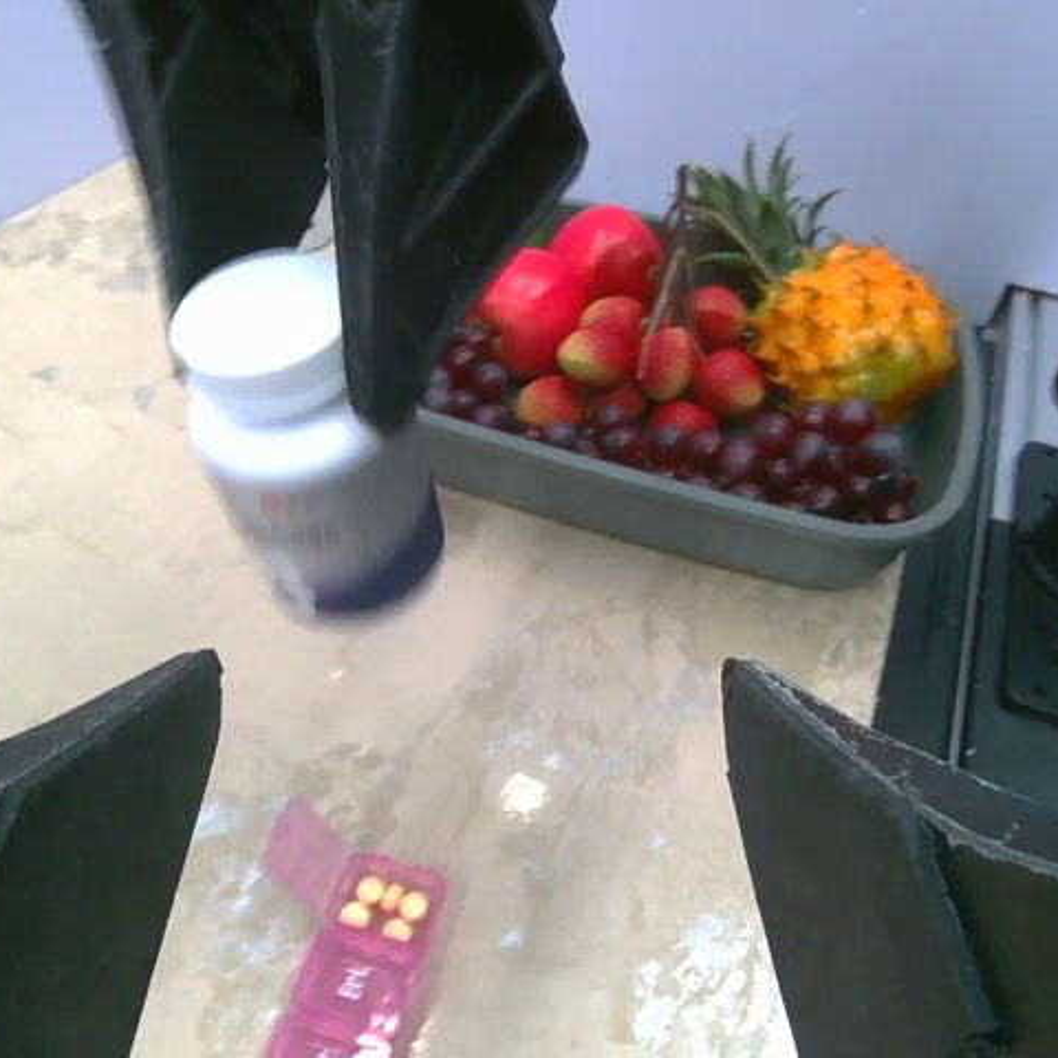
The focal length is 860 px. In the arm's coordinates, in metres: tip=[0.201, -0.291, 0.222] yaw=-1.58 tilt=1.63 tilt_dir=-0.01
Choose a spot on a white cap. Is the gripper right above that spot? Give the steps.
White cap: at (258, 329)
Going straight down, the gripper lands at: (489, 1035)
Error right in the picture ≈ -0.038 m
Error up in the picture ≈ 0.052 m
Picture right, in the arm's axes = (cos(yaw), sin(yaw)) = (cos(-1.58), sin(-1.58)) = (-0.009, -1.000)
Picture up, in the arm's axes = (-sin(yaw), cos(yaw)) = (1.000, -0.009)
Move = error right · picture right + error up · picture up = -0.038 · (-0.009, -1.000) + 0.052 · (1.000, -0.009) = (0.052, 0.038) m
Target = tip + move = (0.201, -0.291) + (0.052, 0.038) = (0.253, -0.253) m
Distance to move = √(0.052² + 0.038²) = 0.064 m
Lined up (within 0.02 m)? 0.064 ≥ 0.02, so no
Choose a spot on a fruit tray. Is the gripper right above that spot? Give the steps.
Fruit tray: at (693, 519)
Going straight down, the gripper lands at: (489, 1035)
Error right in the picture ≈ 0.096 m
Error up in the picture ≈ 0.211 m
Picture right, in the arm's axes = (cos(yaw), sin(yaw)) = (cos(-1.58), sin(-1.58)) = (-0.009, -1.000)
Picture up, in the arm's axes = (-sin(yaw), cos(yaw)) = (1.000, -0.009)
Move = error right · picture right + error up · picture up = 0.096 · (-0.009, -1.000) + 0.211 · (1.000, -0.009) = (0.210, -0.098) m
Target = tip + move = (0.201, -0.291) + (0.210, -0.098) = (0.411, -0.389) m
Distance to move = √(0.210² + (-0.098)²) = 0.232 m
Lined up (within 0.02 m)? 0.232 ≥ 0.02, so no
